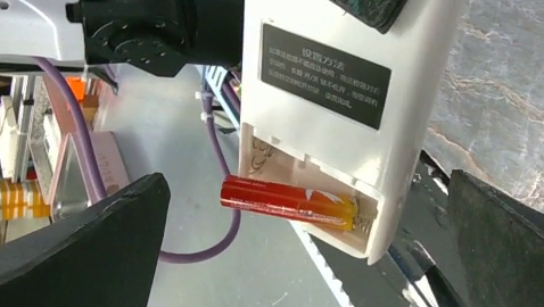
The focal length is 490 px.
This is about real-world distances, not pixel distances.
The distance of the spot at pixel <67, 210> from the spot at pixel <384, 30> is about 79.2 cm.
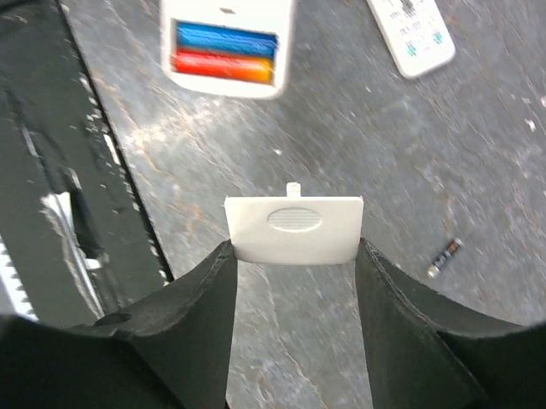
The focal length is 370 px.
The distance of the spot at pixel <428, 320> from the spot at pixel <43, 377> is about 6.0 cm.
